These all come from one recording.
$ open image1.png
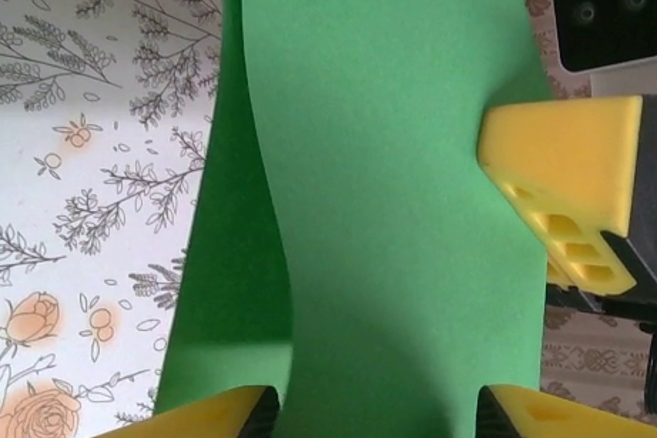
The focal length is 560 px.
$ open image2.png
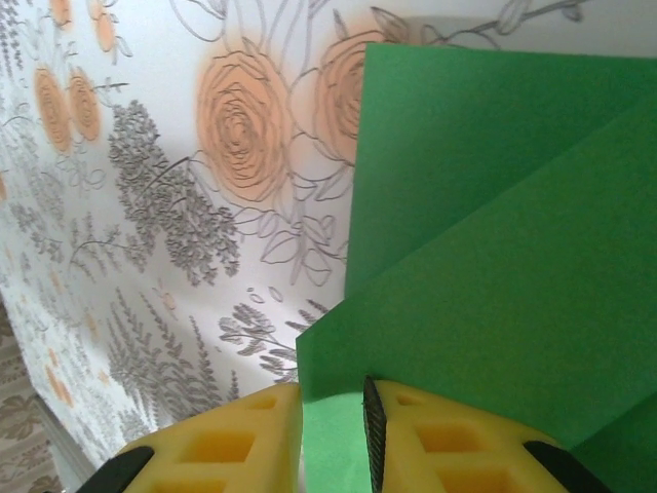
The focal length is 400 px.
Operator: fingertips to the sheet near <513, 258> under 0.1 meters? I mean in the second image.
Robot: yes
